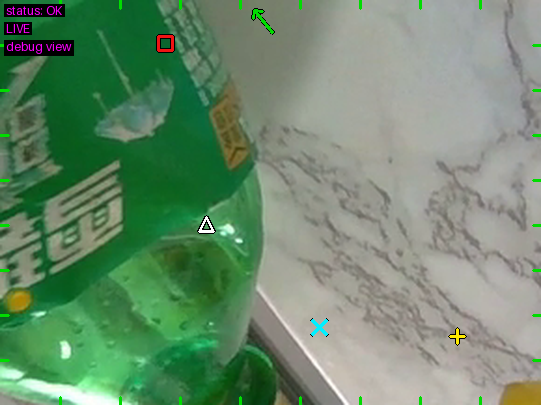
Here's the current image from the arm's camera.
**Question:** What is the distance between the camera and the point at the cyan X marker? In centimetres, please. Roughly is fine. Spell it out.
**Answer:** Sixteen centimetres

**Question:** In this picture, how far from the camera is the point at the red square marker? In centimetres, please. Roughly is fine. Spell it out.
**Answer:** Nine centimetres

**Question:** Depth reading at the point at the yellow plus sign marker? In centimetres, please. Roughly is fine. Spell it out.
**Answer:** Sixteen centimetres

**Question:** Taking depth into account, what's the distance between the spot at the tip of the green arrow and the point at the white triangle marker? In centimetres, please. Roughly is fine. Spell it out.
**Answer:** Five centimetres

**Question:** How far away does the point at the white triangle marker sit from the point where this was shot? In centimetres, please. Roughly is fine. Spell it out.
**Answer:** Nine centimetres

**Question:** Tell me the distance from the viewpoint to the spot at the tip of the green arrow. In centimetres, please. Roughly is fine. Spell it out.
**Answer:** Thirteen centimetres

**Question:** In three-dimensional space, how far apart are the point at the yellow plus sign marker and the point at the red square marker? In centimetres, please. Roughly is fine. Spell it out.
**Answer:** Ten centimetres

